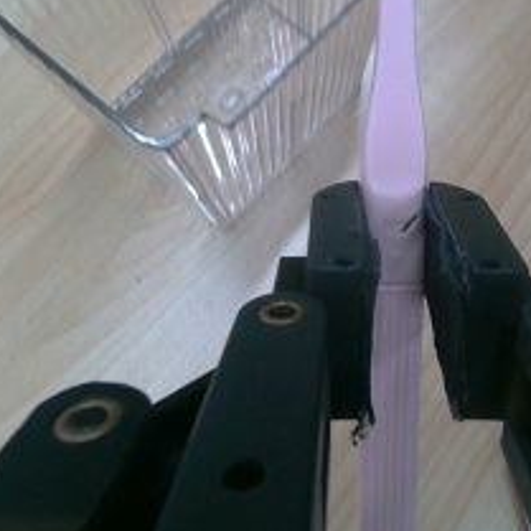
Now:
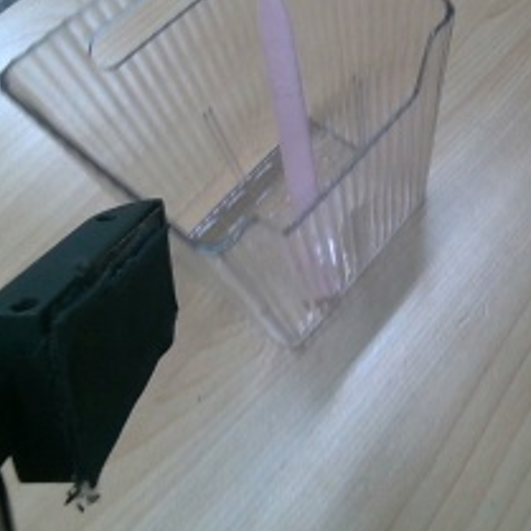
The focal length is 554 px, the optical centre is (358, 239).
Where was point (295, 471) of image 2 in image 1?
hidden
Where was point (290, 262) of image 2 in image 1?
[234, 154]
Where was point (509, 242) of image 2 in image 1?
[438, 135]
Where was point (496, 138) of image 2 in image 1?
[434, 26]
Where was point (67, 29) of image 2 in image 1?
out of view
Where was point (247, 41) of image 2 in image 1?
out of view
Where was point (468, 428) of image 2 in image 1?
hidden
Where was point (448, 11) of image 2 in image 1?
out of view
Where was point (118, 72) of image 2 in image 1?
out of view
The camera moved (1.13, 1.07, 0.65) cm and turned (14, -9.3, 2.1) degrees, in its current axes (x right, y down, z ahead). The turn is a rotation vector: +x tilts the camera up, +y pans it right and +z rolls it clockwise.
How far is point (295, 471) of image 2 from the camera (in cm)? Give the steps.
Same point in image 1: hidden, so can't triangulate
Depth ≈ 21.0 cm
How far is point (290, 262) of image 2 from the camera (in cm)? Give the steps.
Same point in image 1: (234, 154)
Lens distortion: small
With the camera's turn undone = (234, 154) rotated by (-14, 9.3, -2.1) degrees = (326, 294)
Disparity in x = 326 - 290 = 36 px
Pixels from centre = 326 - 358 = -32 px
Depth = (focal length · move right - pixels from centre · move ahead) / disparity = (554 · 1.13 - (-32) · 0.65) / 36 = (626.02 - (-20.8)) / 36 = 646.82 / 36 = 18.0 cm
